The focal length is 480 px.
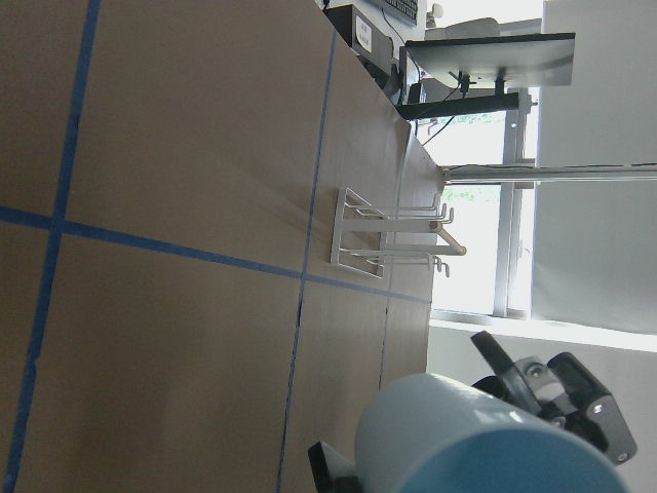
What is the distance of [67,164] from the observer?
37.0 cm

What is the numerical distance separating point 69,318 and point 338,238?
0.48 metres

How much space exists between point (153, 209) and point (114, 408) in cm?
18.2

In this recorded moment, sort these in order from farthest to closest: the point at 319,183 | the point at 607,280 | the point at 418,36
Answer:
the point at 607,280, the point at 418,36, the point at 319,183

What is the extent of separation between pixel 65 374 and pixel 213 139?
274 mm

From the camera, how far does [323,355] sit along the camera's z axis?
31.10 inches

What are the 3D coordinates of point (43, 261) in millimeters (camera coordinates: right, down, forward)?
(-214, 9, 357)

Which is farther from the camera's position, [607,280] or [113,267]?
[607,280]

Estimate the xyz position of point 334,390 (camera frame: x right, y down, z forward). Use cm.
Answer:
(0.9, 24.8, 83.5)

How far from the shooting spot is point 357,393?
0.94m

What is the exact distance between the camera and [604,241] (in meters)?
2.31

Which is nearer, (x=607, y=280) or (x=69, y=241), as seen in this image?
(x=69, y=241)

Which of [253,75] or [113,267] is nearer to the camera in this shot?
[113,267]

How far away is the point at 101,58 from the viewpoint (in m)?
0.39

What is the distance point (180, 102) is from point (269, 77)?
0.17m

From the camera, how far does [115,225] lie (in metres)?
0.41

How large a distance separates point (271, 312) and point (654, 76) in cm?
248.3

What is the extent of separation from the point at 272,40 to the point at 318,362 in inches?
19.01

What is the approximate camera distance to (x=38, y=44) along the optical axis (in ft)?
1.13

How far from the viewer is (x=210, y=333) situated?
1.745ft

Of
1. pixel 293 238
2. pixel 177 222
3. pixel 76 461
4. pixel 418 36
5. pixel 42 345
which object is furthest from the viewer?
pixel 418 36

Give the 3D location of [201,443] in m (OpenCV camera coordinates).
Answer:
(-0.140, 0.214, 0.526)

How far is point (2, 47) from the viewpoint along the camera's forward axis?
32.3 cm
